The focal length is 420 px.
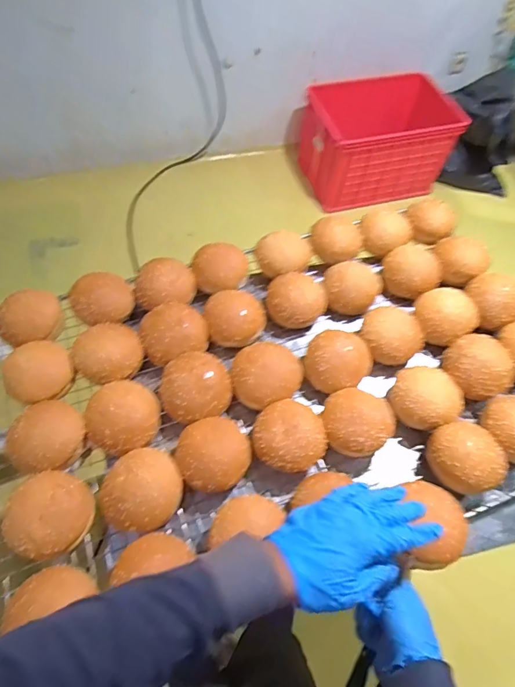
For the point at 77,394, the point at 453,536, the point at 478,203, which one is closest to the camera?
the point at 453,536

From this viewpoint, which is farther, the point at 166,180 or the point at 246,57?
the point at 166,180

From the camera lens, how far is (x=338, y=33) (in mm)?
1898

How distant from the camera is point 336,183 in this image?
1957mm

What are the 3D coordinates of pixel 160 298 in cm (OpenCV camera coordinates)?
(-15.0, -7.0, 65.9)

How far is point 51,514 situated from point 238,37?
1874 mm

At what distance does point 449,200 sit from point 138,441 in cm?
211.4

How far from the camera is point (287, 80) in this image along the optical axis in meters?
1.945

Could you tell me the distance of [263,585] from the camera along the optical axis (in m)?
0.338

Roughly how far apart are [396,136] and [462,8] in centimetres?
73.3

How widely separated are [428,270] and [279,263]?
0.820 feet

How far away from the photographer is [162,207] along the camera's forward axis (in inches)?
78.66

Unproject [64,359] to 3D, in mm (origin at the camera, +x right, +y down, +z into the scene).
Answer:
(-280, 23, 615)

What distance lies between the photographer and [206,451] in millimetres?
539

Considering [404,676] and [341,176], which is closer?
[404,676]

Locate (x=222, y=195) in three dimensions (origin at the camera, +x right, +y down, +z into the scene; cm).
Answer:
(-17.7, -74.8, 214.1)

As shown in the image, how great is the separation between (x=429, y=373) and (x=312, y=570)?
0.350 m

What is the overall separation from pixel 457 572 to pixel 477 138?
5.179ft

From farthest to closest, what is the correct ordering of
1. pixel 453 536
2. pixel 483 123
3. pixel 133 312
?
1. pixel 483 123
2. pixel 133 312
3. pixel 453 536

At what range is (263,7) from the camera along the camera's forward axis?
5.501 feet

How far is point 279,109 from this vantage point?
6.641ft

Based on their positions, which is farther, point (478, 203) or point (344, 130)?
point (478, 203)

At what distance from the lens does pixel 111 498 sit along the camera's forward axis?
510 millimetres
